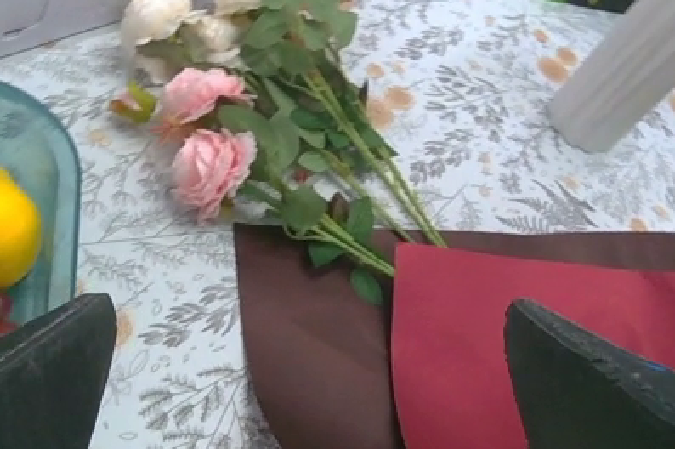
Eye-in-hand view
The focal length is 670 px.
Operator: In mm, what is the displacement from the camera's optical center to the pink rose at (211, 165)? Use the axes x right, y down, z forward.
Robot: [-71, -46, 470]
